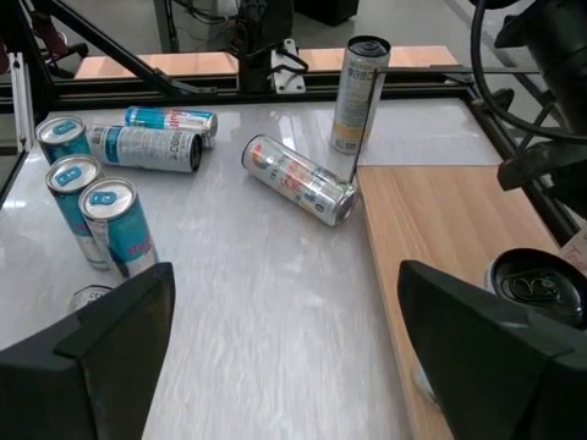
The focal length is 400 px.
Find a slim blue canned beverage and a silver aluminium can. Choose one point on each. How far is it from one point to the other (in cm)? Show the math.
Slim blue canned beverage: pixel (110, 207), depth ≈ 35.8 cm
Silver aluminium can: pixel (137, 147), depth ≈ 54.2 cm
Offset across the image ≈ 9.1 cm
Depth offset = 54.2 - 35.8 = 18.4 cm
Distance = √(offset across the image² + depth offset²) = √(9.1² + 18.4²) = 20.5 cm
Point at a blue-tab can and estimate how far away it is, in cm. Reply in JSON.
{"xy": [75, 171], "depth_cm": 38.6}
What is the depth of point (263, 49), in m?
0.613
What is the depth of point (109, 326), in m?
0.070
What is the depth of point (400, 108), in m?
0.672
